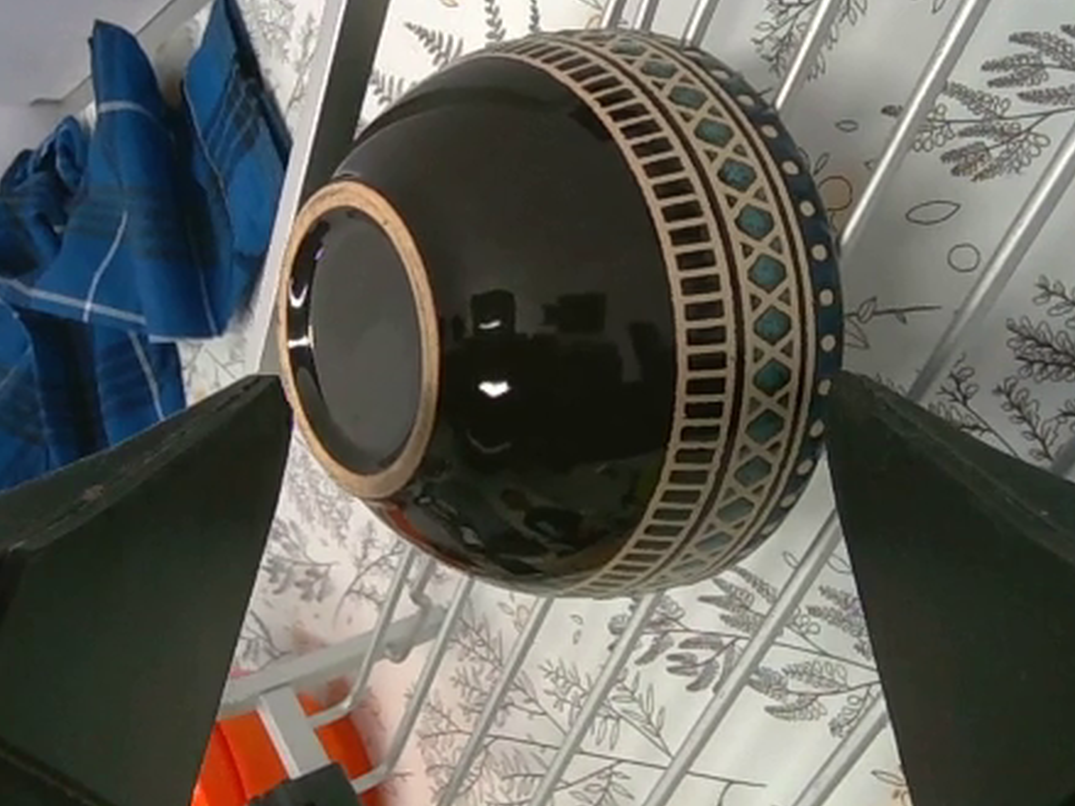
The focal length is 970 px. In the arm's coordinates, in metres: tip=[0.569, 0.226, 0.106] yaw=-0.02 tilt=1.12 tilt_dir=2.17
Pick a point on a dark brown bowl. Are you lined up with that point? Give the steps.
Dark brown bowl: at (564, 314)
Where the gripper would land if lowered straight down: (555, 399)
Error right in the image ≈ 0.008 m
Error up in the image ≈ 0.013 m
Image right, in the arm's axes = (cos(yaw), sin(yaw)) = (cos(-0.02), sin(-0.02)) = (1.000, -0.020)
Image up, in the arm's axes = (-sin(yaw), cos(yaw)) = (0.020, 1.000)
Move = error right × image right + error up × image up = 0.008 × (1.000, -0.020) + 0.013 × (0.020, 1.000) = (0.008, 0.013) m
New position = tip + move = (0.569, 0.226) + (0.008, 0.013) = (0.577, 0.239) m
Length of the move = √(0.008² + 0.013²) = 0.015 m
Lined up (within 0.02 m)? 0.015 < 0.02, so yes
